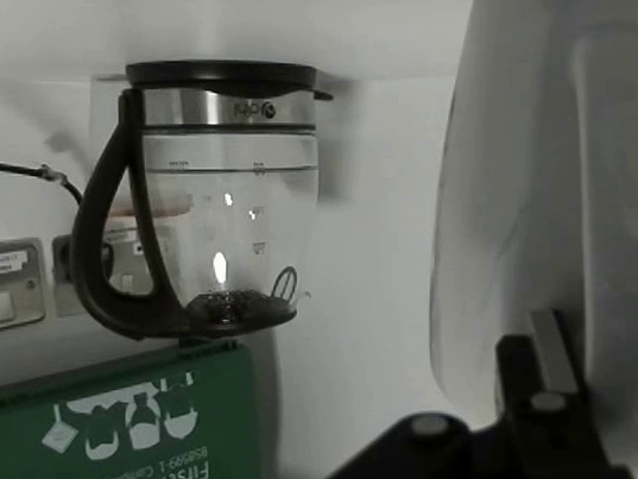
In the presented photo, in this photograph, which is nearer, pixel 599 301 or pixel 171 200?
pixel 599 301

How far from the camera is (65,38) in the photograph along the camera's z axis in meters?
0.551

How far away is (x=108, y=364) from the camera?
2.943 feet

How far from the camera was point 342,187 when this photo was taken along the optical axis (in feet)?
2.963

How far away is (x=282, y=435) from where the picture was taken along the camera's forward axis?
105.6 cm

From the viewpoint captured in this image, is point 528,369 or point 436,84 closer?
point 528,369

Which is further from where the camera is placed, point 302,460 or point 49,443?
point 302,460

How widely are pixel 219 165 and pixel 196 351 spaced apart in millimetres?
289

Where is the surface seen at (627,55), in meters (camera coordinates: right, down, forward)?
(0.056, -0.033, 0.141)

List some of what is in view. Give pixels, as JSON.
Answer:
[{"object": "whitish mug", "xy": [526, 169]}]

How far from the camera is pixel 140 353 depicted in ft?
3.078

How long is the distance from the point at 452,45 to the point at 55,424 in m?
0.521

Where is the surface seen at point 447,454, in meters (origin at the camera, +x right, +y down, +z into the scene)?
(0.018, 0.031, 0.114)

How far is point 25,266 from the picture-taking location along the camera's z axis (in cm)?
87.9

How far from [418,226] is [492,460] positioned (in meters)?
0.726

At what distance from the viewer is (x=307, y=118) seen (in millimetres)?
727

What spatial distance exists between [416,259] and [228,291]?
0.209 metres

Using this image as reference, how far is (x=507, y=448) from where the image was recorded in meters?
0.118
